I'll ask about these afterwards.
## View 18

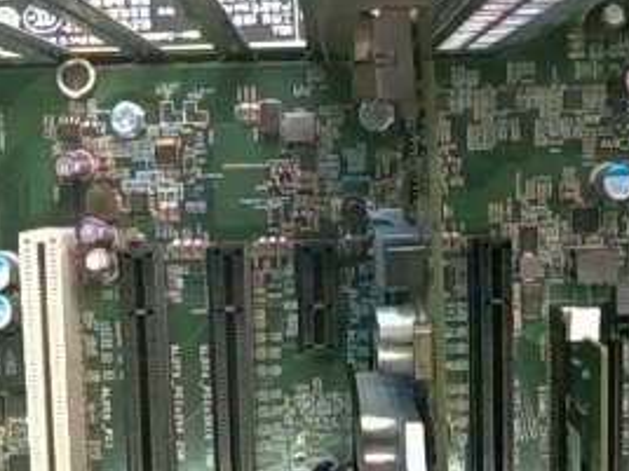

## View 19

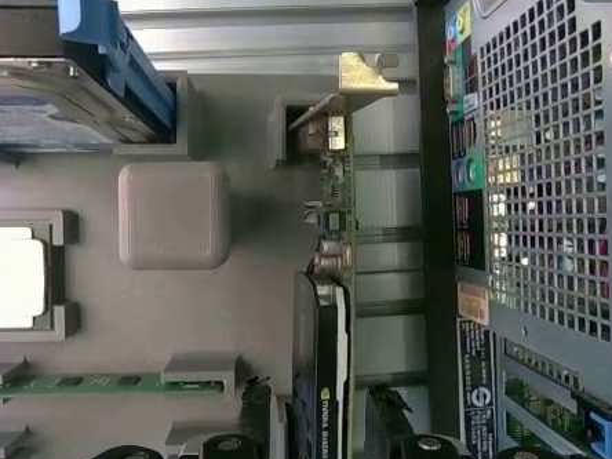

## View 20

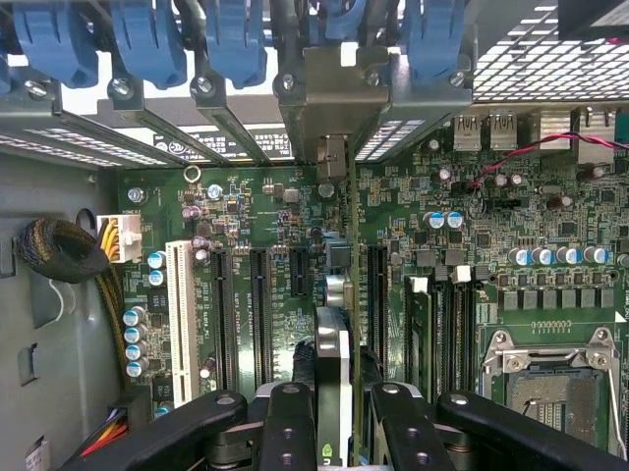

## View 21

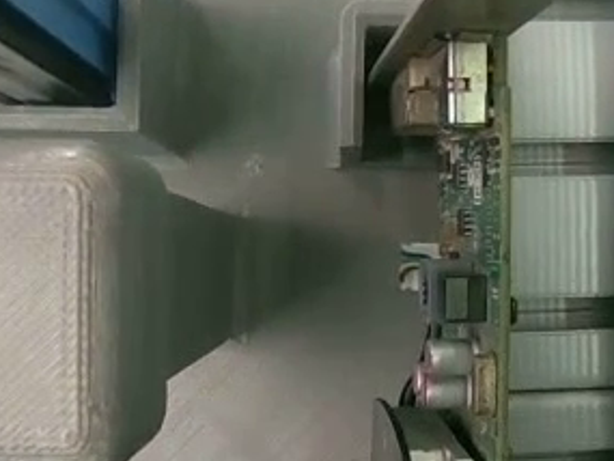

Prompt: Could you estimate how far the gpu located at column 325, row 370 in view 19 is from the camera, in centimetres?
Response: 21 centimeters

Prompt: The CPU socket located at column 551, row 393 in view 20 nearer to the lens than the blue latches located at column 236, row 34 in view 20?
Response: No

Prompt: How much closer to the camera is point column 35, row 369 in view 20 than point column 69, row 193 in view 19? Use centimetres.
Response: 13 centimeters

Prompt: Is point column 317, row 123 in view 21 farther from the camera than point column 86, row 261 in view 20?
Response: Yes

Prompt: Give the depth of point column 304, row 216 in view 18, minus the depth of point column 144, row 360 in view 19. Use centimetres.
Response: -6 centimeters

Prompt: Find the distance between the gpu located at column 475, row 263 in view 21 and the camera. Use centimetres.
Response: 14 centimeters

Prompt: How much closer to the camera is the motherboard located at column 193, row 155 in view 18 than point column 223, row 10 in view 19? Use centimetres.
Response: 7 centimeters

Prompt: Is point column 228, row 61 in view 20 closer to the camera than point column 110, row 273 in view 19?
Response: Yes

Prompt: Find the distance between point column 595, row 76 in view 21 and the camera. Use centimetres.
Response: 21 centimeters

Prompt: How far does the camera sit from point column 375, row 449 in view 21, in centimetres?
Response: 19 centimeters

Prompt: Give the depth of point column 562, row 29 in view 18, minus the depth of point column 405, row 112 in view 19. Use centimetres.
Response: -8 centimeters

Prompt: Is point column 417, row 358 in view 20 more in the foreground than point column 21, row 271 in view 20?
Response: No

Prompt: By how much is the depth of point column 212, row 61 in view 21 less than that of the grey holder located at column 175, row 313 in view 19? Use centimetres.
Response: 7 centimeters

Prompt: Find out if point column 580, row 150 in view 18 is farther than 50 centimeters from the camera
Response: No

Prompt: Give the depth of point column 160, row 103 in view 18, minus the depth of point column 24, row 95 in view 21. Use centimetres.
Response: 5 centimeters

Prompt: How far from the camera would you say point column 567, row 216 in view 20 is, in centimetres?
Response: 20 centimeters

